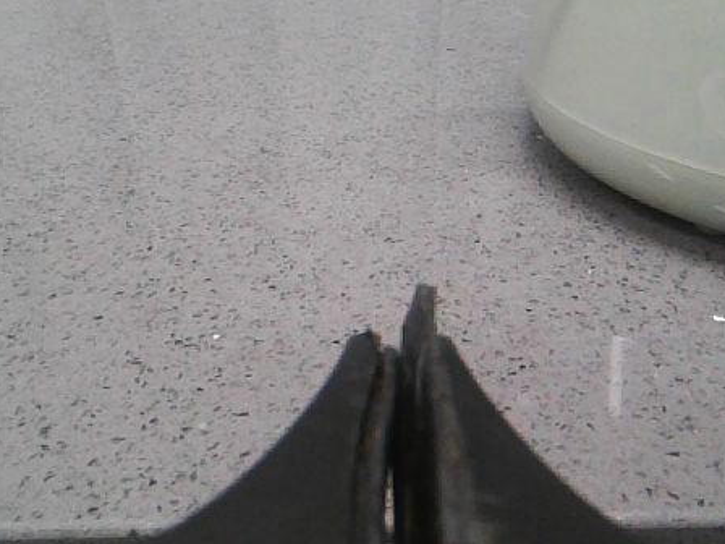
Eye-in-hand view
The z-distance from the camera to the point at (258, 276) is 27.5 cm.
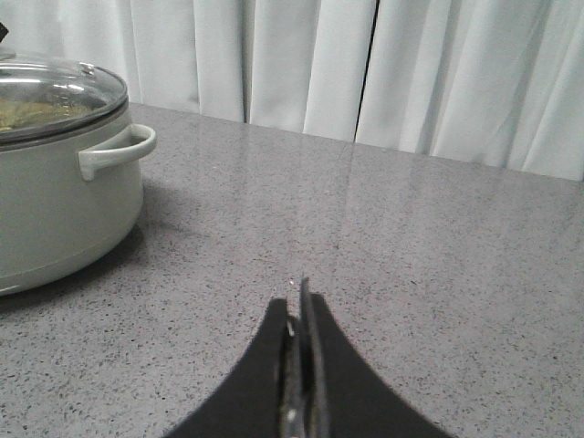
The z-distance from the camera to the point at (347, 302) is 40.2 cm.
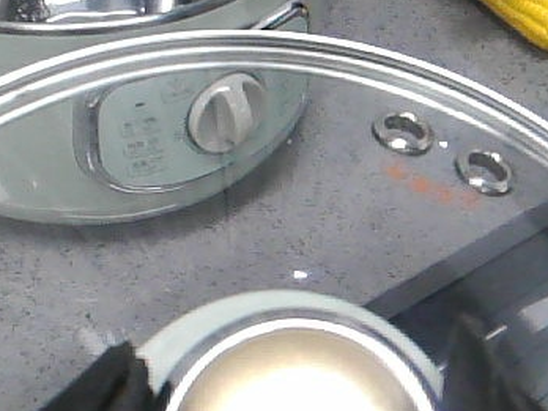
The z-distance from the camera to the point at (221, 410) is 10.6 cm.
